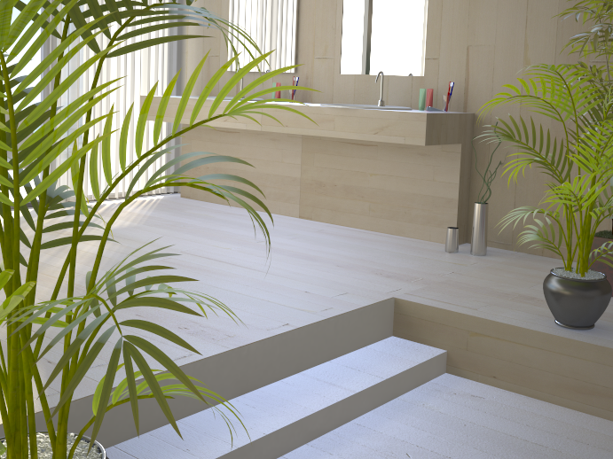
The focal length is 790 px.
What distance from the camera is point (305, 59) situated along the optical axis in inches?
209

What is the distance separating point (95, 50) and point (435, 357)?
2218mm

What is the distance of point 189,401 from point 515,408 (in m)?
1.20

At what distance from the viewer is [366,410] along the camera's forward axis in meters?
2.85

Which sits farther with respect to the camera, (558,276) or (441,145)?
(441,145)

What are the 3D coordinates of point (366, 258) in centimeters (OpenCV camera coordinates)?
(32, 15, 415)

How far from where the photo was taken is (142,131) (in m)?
1.34

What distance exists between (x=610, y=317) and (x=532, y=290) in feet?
1.51

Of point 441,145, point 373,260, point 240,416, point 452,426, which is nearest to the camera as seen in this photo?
point 240,416

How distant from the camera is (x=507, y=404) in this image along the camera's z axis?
116 inches

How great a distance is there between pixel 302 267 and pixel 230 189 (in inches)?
104

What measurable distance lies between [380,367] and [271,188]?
8.54ft

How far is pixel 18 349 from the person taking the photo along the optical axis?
4.44 ft

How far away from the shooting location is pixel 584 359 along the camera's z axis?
2871 millimetres

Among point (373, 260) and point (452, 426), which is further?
point (373, 260)

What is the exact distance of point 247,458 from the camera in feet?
7.84

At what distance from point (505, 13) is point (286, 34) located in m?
1.63

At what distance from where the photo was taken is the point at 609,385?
9.26 feet

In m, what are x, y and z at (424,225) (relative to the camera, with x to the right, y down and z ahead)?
(0.71, -0.02, 4.68)

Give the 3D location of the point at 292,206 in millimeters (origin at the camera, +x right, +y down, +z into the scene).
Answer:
(-95, -155, 5352)

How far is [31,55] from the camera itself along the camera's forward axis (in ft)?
3.29

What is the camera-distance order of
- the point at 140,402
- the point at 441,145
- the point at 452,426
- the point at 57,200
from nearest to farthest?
the point at 57,200 → the point at 140,402 → the point at 452,426 → the point at 441,145

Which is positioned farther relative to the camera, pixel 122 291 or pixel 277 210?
pixel 277 210
